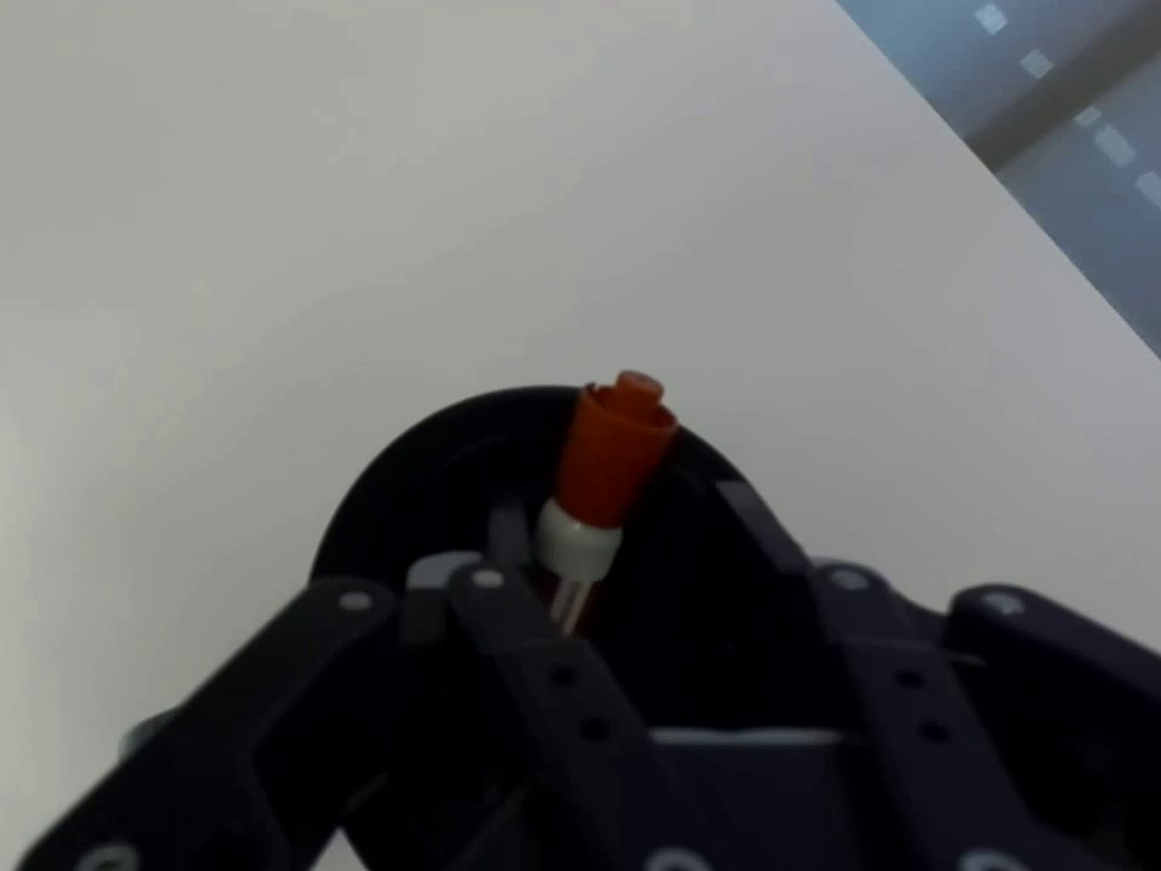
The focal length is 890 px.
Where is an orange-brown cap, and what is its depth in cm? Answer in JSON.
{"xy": [624, 425], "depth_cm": 15.7}
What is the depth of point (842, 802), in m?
0.087
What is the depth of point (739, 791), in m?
0.088
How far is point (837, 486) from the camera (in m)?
0.298
